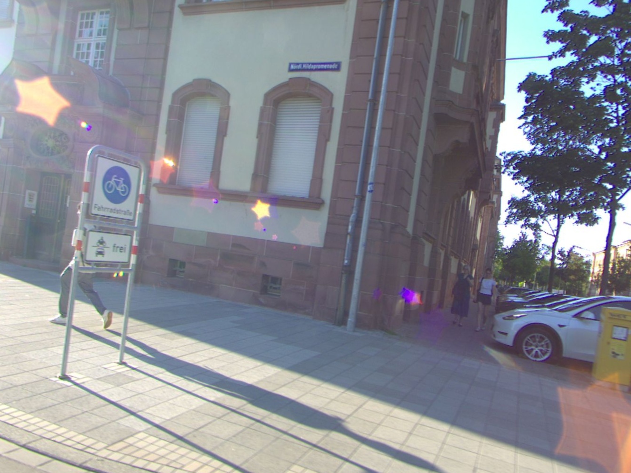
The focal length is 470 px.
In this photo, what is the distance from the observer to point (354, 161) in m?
9.69

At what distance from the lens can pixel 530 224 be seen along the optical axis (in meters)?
27.1

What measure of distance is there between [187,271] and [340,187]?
4205mm

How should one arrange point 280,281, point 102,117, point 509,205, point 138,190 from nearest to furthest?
point 138,190 < point 280,281 < point 102,117 < point 509,205

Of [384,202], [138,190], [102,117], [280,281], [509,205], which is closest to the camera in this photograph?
[138,190]

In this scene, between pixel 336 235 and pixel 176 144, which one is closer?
pixel 336 235

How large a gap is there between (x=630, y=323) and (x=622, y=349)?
17.5 inches

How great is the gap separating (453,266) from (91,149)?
55.2ft

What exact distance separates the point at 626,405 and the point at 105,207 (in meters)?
7.35

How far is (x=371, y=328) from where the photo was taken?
912 cm

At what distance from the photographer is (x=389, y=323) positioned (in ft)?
30.5

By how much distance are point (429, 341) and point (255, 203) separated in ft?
15.7

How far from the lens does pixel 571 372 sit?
8.62 m

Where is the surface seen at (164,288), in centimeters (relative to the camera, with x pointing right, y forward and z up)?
(-370, 1131, -123)

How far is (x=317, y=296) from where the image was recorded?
9.57 meters

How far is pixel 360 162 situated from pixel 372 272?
2192 mm

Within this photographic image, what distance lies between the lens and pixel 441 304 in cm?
1884

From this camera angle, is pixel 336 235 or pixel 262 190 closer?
pixel 336 235

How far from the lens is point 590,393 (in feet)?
22.8

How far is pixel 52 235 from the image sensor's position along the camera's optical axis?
1278cm

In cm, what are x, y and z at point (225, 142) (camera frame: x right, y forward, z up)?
(-213, 1106, 212)

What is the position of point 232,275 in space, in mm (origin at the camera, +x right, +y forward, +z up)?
(-1914, 10633, -873)

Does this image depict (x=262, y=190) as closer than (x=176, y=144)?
Yes
